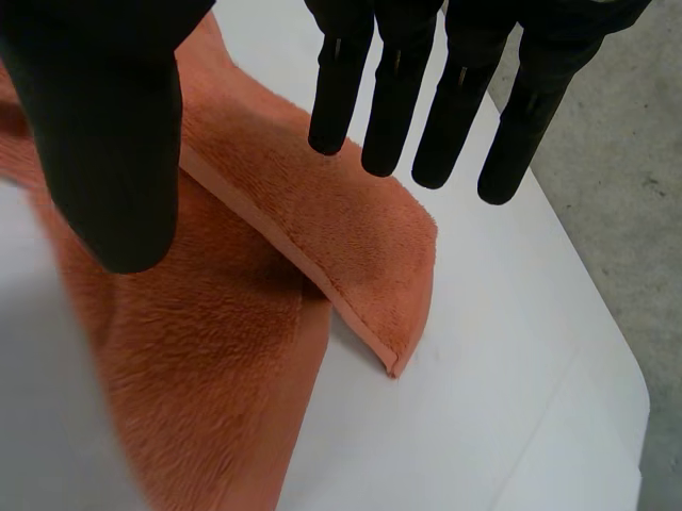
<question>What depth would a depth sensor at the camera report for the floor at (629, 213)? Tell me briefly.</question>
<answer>Approximately 19.8 inches.</answer>
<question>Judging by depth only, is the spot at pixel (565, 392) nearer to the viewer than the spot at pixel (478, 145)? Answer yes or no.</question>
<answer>Yes</answer>
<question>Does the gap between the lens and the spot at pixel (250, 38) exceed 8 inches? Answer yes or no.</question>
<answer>Yes</answer>
